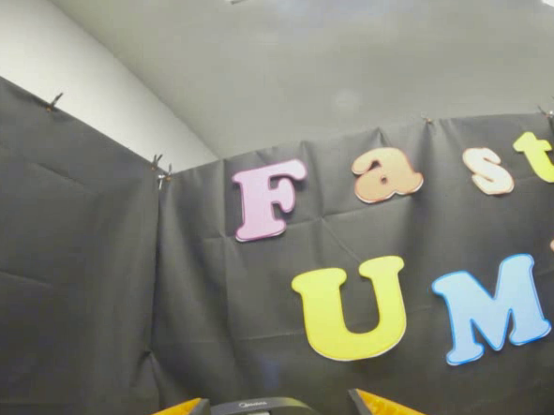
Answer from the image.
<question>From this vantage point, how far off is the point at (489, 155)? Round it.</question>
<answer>It's 96 cm away.</answer>
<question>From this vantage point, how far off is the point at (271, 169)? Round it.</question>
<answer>It's 129 cm away.</answer>
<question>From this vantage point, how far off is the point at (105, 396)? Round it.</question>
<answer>It's 64 cm away.</answer>
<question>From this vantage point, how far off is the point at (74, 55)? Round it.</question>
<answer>It's 175 cm away.</answer>
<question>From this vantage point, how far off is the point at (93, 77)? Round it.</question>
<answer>It's 196 cm away.</answer>
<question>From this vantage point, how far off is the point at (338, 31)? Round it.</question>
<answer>It's 218 cm away.</answer>
